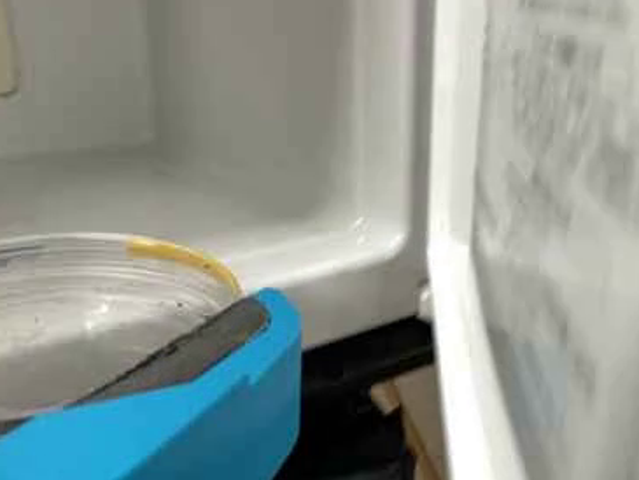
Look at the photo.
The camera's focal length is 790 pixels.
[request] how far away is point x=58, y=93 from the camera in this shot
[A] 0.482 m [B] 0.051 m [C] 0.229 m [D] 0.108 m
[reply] A
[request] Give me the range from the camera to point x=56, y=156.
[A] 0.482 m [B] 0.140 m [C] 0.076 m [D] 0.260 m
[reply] A
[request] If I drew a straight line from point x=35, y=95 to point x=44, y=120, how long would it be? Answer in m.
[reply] 0.015 m
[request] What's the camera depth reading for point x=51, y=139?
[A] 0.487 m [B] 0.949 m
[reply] A
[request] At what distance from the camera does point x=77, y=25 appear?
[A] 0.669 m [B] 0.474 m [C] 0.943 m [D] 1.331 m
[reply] B
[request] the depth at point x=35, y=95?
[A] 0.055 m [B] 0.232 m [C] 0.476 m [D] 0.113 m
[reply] C
